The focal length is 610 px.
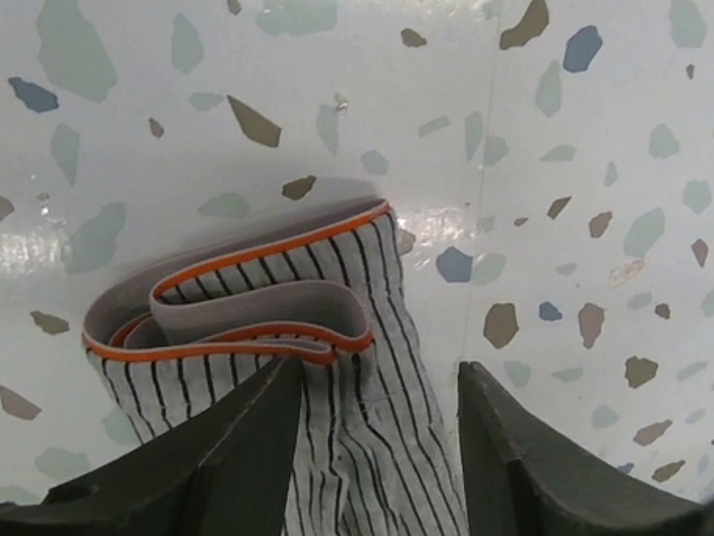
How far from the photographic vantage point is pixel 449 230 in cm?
20.2

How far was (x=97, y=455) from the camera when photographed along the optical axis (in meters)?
0.200

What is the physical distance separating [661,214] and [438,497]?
0.136 metres

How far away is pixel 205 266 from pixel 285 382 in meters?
0.054

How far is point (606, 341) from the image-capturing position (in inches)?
9.44

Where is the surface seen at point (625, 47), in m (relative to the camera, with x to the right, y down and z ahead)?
(0.089, -0.073, 0.193)

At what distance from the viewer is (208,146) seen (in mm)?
173

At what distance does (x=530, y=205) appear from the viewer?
0.677ft

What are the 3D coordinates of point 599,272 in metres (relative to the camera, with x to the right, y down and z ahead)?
(0.093, 0.002, 0.225)

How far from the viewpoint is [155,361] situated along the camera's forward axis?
159mm

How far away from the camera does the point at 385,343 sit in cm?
19.1

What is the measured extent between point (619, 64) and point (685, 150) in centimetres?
4.6

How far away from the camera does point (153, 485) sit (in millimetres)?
76

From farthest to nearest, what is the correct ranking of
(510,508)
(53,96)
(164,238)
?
(164,238) > (53,96) > (510,508)

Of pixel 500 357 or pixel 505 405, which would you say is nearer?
pixel 505 405

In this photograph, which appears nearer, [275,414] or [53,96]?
[275,414]

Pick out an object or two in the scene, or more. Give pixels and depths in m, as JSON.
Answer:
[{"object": "striped fabric", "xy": [371, 485], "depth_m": 0.207}]

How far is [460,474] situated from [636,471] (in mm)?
102
